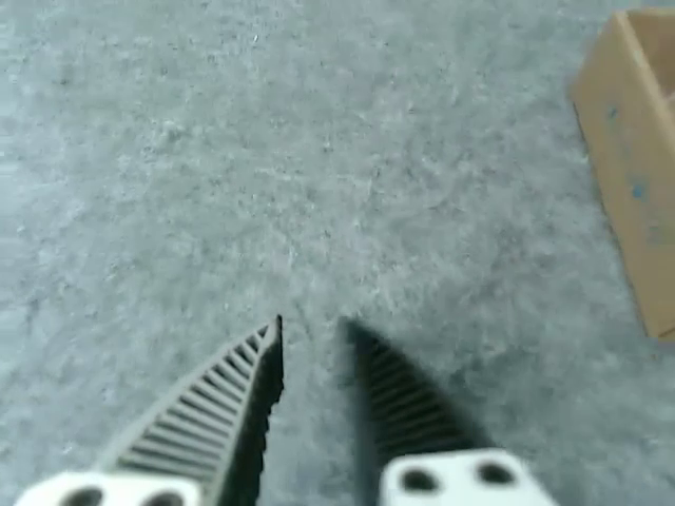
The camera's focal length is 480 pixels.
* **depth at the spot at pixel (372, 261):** 20 cm.
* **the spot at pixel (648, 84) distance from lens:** 18 cm.
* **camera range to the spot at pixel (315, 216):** 20 cm.
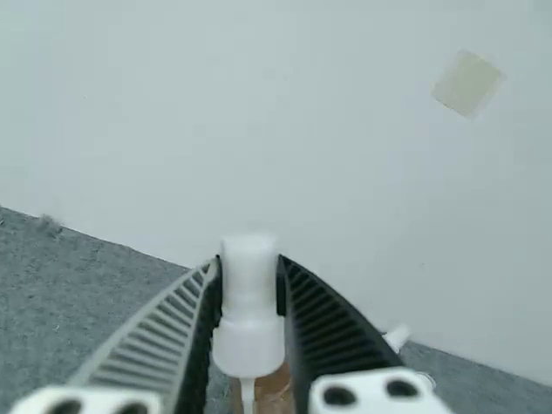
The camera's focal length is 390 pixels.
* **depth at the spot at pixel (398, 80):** 45 cm.
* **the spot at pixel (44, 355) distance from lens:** 36 cm.
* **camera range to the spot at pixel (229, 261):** 13 cm.
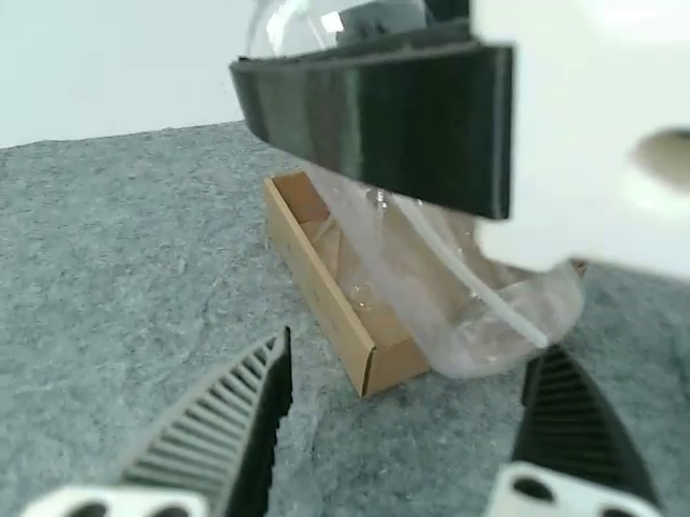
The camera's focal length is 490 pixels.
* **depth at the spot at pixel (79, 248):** 35 cm.
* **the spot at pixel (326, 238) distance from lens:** 35 cm.
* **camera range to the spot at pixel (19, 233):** 36 cm.
